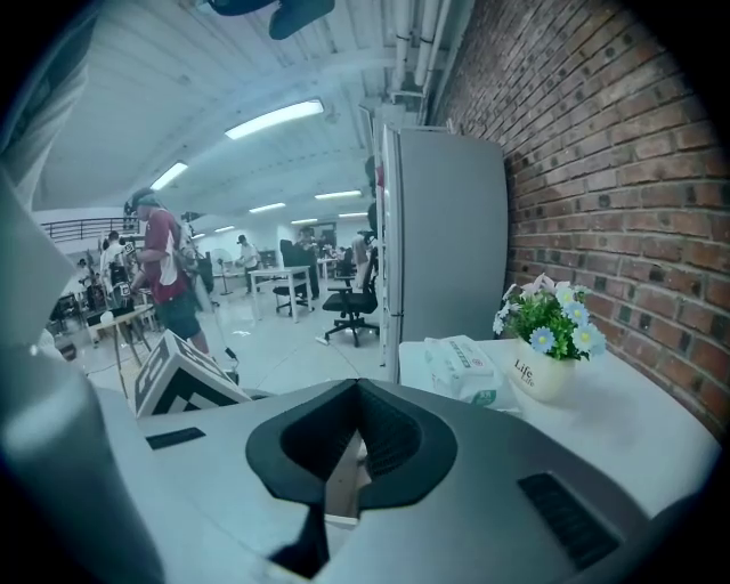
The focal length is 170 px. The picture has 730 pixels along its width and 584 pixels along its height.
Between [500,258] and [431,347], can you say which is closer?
[431,347]

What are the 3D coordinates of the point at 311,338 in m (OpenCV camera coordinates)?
(-0.598, 0.526, 1.936)

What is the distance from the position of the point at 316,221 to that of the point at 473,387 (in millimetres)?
4086

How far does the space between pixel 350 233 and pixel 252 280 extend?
2347mm

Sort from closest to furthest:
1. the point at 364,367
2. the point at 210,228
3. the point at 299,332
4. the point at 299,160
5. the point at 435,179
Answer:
the point at 435,179 < the point at 364,367 < the point at 299,332 < the point at 299,160 < the point at 210,228

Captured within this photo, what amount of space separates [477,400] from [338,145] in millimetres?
3449

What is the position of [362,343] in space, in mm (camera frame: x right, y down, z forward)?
(-10, 545, 1806)

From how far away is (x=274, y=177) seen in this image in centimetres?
303.1

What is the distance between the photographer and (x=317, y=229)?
3.71 metres

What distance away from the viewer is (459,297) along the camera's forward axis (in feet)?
2.31

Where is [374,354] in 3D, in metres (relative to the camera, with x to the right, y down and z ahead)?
(0.113, 0.589, 1.607)

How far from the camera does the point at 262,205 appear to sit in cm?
334.0

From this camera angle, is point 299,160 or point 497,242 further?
point 299,160

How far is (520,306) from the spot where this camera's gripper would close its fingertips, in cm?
31.4

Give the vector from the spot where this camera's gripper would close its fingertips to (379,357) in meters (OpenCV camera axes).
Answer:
(0.159, 0.551, 1.447)

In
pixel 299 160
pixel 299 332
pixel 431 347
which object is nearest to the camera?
pixel 431 347

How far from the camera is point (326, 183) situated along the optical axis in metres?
3.42

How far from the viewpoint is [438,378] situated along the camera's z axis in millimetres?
227

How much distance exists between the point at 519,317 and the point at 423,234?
511mm

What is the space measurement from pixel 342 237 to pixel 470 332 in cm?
353.5

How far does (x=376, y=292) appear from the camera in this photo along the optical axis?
1890 mm

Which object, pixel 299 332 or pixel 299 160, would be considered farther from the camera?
pixel 299 160

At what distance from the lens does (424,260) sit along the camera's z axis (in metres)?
0.68

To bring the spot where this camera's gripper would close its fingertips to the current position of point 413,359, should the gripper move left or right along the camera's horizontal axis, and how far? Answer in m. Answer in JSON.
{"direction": "right", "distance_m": 0.115}

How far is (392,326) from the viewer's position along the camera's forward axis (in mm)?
776

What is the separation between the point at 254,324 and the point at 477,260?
8.846 ft

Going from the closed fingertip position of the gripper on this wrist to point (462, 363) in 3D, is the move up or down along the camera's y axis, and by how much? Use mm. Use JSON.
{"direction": "down", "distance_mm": 55}
